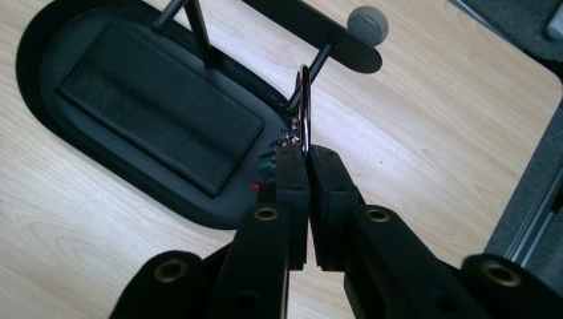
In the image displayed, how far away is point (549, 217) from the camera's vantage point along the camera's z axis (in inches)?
42.49

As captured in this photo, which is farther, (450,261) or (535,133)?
(535,133)

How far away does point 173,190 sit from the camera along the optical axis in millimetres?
299

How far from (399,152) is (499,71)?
165mm

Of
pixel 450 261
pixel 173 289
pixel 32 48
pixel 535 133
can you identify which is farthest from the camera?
pixel 535 133

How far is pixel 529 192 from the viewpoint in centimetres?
108.0

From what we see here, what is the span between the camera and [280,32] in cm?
32.4

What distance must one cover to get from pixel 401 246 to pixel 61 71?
0.362 m

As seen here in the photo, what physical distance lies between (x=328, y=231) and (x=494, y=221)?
1.155 ft

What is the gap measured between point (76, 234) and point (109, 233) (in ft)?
0.105

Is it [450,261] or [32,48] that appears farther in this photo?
[450,261]

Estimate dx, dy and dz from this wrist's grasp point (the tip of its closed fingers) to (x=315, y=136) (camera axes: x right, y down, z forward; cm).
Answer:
(2.9, -3.2, 20.7)

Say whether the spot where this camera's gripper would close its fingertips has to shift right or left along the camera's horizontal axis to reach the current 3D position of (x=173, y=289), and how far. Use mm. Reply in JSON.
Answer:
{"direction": "left", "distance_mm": 28}

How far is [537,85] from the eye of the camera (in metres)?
0.351

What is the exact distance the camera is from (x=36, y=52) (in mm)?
283

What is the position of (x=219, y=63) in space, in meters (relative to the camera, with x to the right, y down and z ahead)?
(-0.064, -0.101, 0.303)

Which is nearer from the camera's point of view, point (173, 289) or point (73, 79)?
point (173, 289)

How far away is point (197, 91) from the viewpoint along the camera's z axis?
0.307 meters

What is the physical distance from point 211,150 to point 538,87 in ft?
1.310

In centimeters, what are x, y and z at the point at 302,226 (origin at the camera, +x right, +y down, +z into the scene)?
(0.6, 1.9, 8.0)

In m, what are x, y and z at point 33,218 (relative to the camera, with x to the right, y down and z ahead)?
(-0.246, 0.059, 0.285)

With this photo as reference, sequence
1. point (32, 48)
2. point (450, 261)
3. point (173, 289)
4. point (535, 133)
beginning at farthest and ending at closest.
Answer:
point (535, 133) > point (450, 261) > point (32, 48) > point (173, 289)

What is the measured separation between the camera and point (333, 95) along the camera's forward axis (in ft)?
1.065

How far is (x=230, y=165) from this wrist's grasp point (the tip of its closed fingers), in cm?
20.5

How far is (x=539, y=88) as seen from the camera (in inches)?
13.83

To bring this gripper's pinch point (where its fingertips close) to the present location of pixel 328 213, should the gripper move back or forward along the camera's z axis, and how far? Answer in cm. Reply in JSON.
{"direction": "back", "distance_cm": 3.3}

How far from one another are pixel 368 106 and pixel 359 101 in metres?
0.012
